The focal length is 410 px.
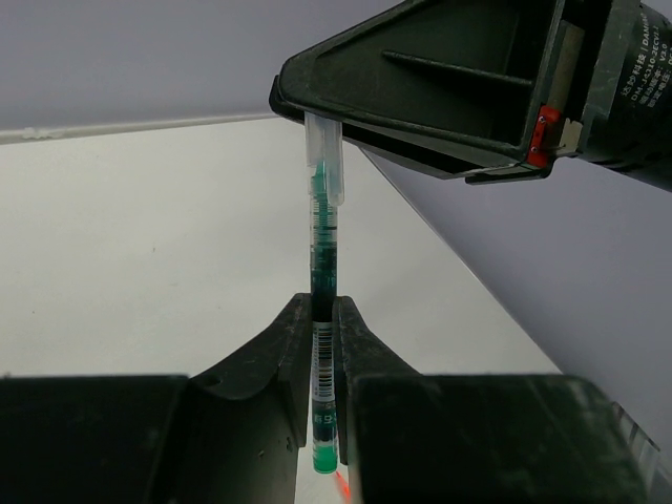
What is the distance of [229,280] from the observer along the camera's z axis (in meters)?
0.488

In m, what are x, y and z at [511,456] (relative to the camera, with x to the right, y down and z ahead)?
(0.013, 0.015, 0.031)

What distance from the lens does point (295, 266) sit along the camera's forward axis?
548 millimetres

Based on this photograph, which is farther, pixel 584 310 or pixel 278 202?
pixel 584 310

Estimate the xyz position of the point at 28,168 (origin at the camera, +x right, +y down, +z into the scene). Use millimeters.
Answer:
(-349, -101, 457)

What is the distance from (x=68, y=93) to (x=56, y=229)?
0.609ft

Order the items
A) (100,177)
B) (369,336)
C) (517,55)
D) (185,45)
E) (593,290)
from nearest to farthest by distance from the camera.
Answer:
1. (369,336)
2. (517,55)
3. (100,177)
4. (185,45)
5. (593,290)

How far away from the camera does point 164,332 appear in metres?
0.415

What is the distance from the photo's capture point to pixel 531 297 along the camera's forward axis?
0.711 meters

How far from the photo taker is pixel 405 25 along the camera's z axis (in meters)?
0.135

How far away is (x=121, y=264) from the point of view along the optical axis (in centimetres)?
43.8

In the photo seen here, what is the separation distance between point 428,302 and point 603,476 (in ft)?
1.990

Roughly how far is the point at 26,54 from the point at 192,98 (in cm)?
21.7

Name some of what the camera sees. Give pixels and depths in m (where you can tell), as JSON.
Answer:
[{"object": "clear pen cap", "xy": [323, 158]}, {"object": "green pen", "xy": [322, 253], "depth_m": 0.147}]

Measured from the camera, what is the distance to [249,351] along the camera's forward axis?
0.093 metres

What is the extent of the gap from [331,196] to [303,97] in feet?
0.115

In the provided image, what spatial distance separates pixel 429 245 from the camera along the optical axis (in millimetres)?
714

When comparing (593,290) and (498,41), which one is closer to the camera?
(498,41)
